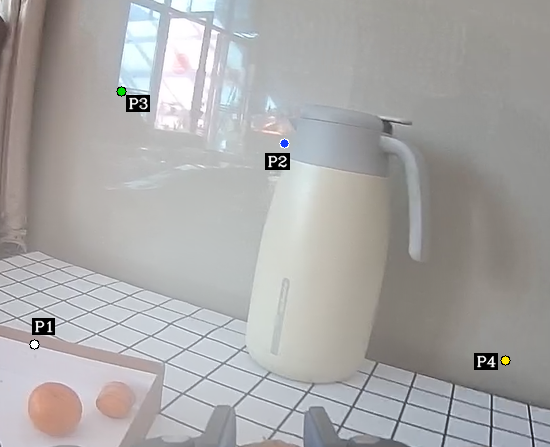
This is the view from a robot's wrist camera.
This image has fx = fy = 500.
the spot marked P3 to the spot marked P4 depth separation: 182 mm
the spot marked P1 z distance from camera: 396 mm
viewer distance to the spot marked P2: 628 mm
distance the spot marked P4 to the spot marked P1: 506 mm
